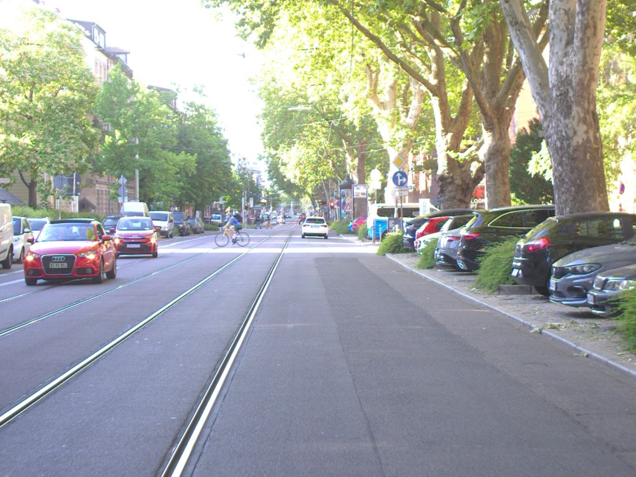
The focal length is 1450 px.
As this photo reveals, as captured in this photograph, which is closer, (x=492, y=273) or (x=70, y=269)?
(x=492, y=273)

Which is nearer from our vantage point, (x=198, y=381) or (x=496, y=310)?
(x=198, y=381)

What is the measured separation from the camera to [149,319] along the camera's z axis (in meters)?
20.9

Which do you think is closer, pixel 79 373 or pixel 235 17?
pixel 79 373

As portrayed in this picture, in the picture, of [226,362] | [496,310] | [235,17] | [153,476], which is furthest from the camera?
[235,17]

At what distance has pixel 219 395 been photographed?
40.6ft

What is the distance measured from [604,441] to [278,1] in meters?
38.7

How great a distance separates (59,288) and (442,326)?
11.9 m

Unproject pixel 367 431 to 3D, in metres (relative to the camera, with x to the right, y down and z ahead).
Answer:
(0.34, 1.34, 10.14)

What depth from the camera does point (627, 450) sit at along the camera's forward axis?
962cm

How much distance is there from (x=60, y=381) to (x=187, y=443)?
3630mm

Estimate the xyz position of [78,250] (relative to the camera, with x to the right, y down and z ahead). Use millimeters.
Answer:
(-5292, 260, 31936)

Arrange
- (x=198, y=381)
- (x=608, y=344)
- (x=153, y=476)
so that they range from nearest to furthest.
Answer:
(x=153, y=476)
(x=198, y=381)
(x=608, y=344)

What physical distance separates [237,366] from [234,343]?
84.6 inches

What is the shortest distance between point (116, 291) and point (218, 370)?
14.4m

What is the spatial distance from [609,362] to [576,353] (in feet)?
3.90

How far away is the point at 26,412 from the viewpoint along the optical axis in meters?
11.1

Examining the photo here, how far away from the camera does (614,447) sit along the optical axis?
9661mm

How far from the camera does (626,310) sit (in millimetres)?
16512

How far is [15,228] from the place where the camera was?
42.5m

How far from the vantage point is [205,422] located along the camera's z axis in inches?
426

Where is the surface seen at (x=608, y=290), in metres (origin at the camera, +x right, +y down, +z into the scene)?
(3.65, 0.65, 18.24)

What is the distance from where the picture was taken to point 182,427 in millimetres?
10321
